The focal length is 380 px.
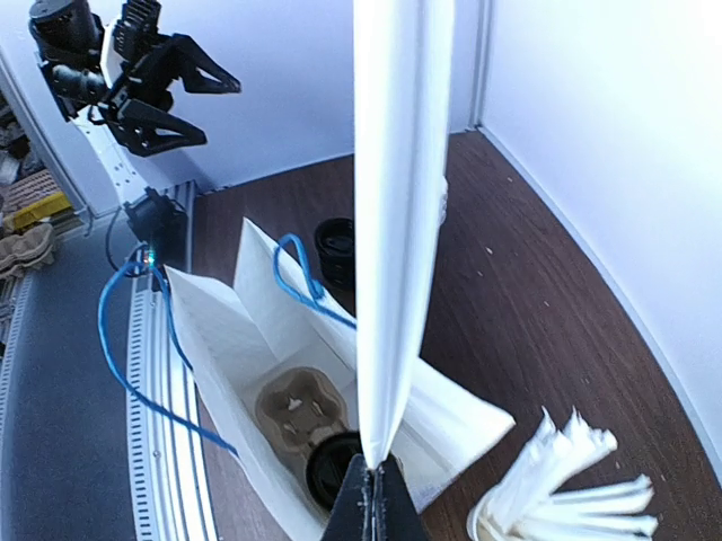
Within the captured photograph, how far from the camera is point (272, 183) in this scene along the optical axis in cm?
79.9

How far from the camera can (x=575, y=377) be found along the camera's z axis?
493 millimetres

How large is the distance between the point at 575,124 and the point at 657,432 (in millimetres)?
534

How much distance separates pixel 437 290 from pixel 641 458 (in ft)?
1.376

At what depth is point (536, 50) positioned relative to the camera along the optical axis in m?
0.613

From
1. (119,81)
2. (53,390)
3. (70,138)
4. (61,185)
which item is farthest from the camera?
(61,185)

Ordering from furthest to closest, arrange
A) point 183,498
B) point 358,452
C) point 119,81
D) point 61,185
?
1. point 61,185
2. point 183,498
3. point 358,452
4. point 119,81

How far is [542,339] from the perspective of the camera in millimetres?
536

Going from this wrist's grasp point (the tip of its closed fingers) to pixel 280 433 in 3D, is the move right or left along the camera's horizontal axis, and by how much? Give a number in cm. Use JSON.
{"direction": "left", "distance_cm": 11.0}

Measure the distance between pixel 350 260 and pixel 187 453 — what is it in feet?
1.231

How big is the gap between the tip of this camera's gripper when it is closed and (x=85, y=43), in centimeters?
39.8

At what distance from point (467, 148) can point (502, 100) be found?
143 millimetres

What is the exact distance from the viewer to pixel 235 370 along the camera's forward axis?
0.469m

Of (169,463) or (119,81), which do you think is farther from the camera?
(169,463)

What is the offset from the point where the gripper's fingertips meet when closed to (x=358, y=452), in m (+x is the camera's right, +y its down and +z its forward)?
(-0.010, 0.124, 0.249)

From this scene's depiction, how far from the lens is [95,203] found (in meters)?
0.761

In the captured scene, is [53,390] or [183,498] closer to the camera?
[183,498]

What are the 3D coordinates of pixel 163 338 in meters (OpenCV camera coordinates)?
(-0.342, 0.119, 0.574)

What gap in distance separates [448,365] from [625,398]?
11.23 inches

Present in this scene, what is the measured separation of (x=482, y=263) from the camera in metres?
0.632

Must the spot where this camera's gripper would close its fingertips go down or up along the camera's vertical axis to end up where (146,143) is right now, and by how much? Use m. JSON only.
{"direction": "up", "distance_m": 0.167}

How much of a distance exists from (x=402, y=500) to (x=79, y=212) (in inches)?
39.47

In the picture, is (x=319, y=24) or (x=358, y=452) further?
(x=319, y=24)

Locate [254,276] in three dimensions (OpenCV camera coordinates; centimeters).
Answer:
(-10.7, 0.8, 35.5)

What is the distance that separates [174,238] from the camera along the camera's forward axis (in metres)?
0.695

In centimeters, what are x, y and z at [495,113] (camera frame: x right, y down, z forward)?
(31.0, -37.2, 83.3)

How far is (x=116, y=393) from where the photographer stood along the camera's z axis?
511 mm
